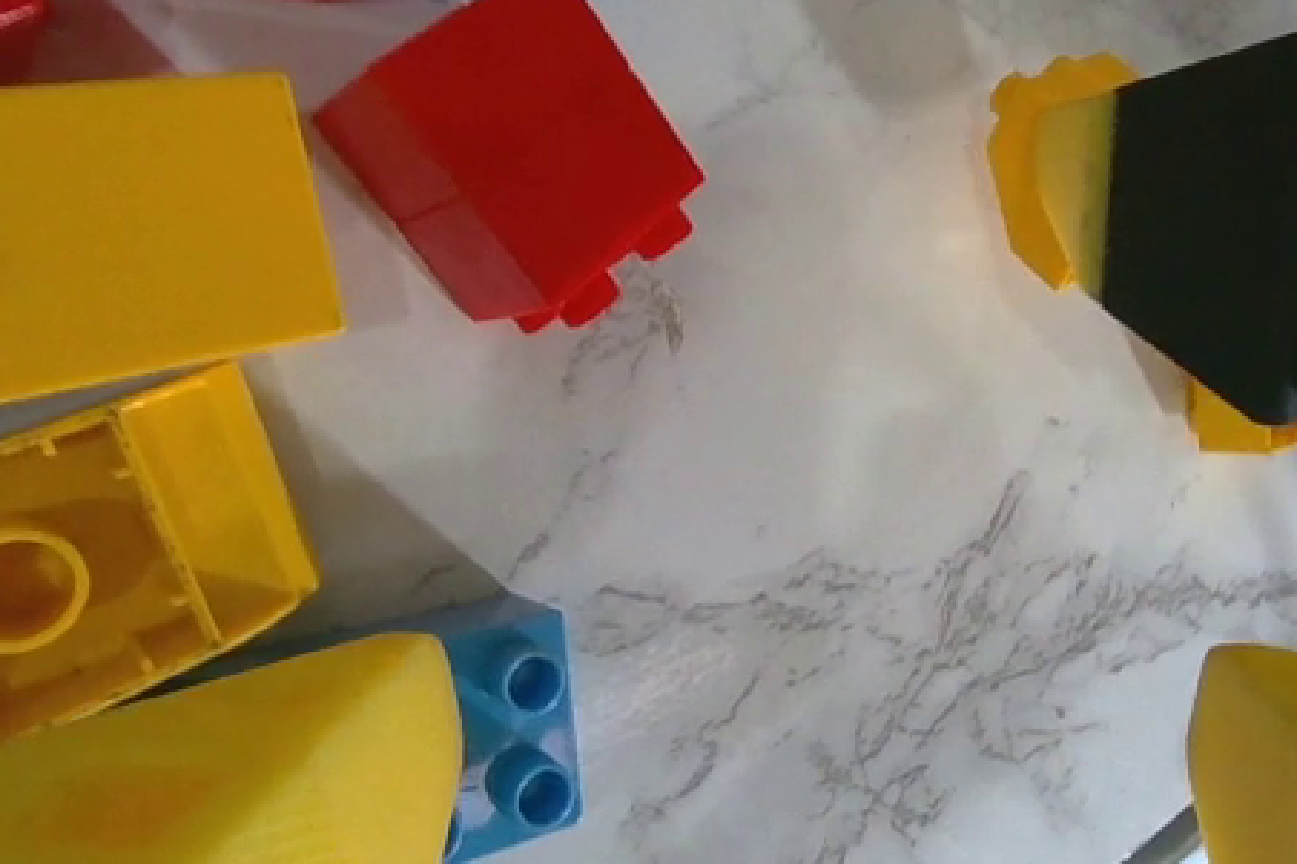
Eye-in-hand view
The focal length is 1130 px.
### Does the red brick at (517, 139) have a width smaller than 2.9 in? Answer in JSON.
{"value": true}

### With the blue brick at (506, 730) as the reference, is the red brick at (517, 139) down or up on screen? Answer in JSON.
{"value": "up"}

